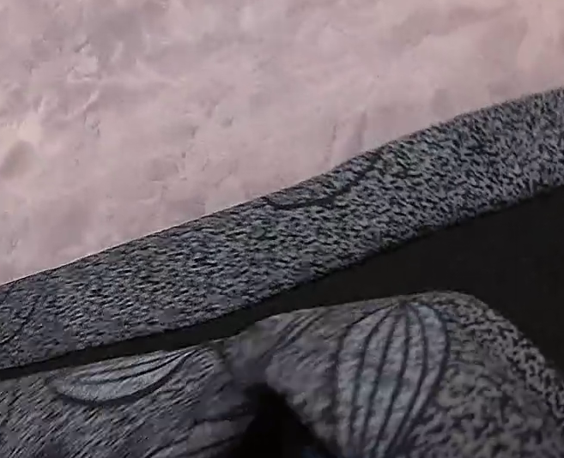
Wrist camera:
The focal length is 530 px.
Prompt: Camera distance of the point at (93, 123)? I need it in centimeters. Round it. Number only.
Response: 26

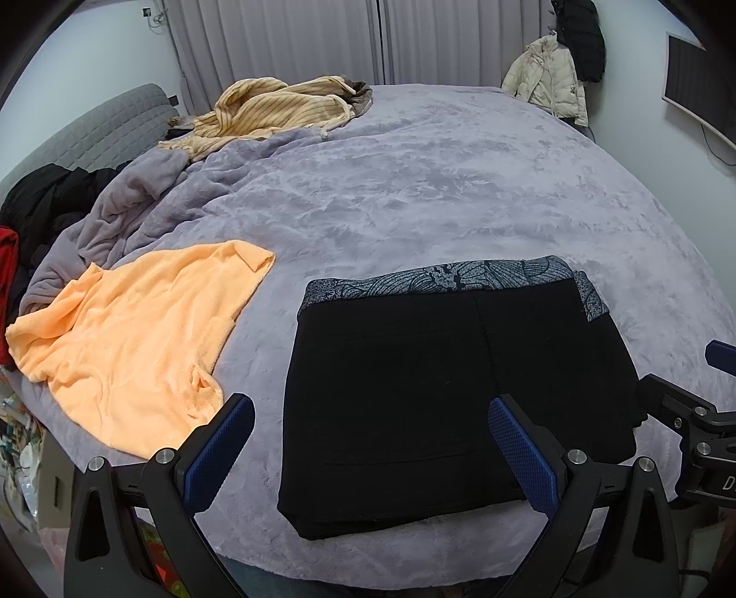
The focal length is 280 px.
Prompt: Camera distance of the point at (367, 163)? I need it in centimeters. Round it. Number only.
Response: 49

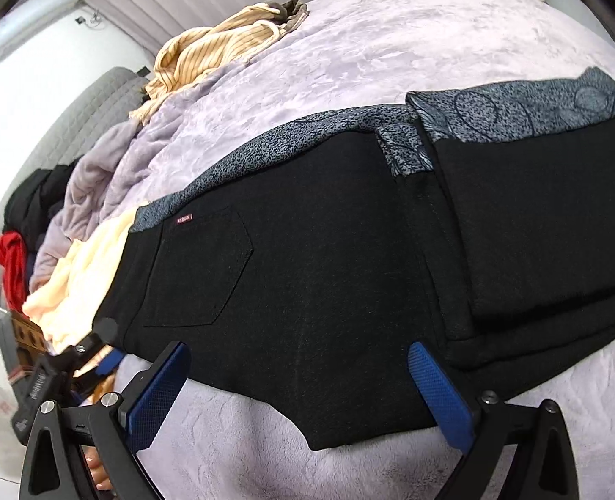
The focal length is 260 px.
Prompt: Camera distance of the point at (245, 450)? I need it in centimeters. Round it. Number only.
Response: 11

